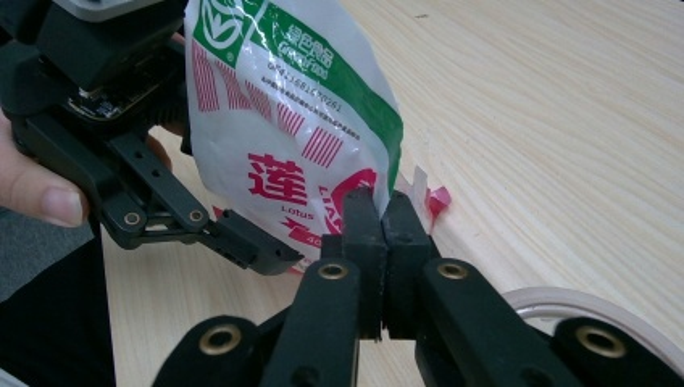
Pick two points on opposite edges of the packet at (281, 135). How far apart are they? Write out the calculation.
True size: about 6.2 cm
Edge pixels: (192, 135), (400, 135)
Apparent size = 400 - 192 = 208 px
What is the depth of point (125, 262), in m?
0.26
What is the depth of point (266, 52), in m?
0.09
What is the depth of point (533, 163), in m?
0.26
